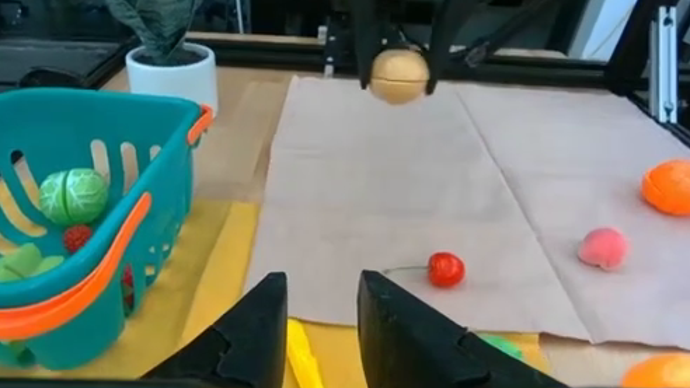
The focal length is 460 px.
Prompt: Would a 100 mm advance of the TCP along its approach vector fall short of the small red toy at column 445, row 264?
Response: yes

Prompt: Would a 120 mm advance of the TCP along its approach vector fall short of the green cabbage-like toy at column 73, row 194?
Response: yes

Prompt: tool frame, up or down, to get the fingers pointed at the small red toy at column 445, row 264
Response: In the end effector's frame, the vertical direction toward the small red toy at column 445, row 264 is down.

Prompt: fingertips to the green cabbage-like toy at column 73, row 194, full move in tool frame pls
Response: Go 0.168 m left, 0.050 m down and 0.233 m forward.

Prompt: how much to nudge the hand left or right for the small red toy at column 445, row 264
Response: Maybe 0.105 m right.

